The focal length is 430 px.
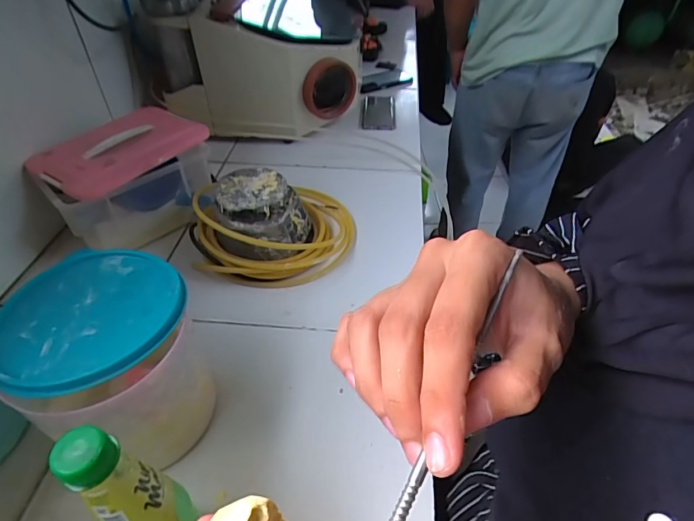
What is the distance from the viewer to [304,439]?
0.47 meters

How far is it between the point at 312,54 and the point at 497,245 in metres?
0.80

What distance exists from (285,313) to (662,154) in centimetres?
46.6

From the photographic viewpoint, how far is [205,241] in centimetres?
61.7

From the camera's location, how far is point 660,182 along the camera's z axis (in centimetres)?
23.1

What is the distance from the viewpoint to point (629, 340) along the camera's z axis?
0.20 m

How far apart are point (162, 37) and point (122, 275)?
1.974 feet

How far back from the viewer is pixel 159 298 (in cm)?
40.5

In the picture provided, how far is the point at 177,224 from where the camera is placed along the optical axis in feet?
2.32

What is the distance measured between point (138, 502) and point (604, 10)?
1398 millimetres

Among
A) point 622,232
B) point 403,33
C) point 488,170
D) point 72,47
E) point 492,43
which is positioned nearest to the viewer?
point 622,232

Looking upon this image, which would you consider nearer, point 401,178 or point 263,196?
point 263,196

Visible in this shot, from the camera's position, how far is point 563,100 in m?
1.28

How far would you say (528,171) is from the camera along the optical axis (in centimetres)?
150.5

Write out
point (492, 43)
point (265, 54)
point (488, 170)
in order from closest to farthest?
point (265, 54) < point (492, 43) < point (488, 170)

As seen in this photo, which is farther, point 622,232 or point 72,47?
point 72,47

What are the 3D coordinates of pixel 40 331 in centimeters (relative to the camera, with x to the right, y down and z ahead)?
(-27.1, 6.3, 38.2)

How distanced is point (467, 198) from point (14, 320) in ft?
4.39

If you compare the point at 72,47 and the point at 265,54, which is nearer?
the point at 72,47

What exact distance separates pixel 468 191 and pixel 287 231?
100.9 centimetres

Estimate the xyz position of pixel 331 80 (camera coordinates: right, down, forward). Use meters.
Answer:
(-0.030, -0.353, 0.849)

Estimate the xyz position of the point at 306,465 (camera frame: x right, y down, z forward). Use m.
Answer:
(-0.043, 0.216, 0.456)

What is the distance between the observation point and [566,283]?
0.763ft
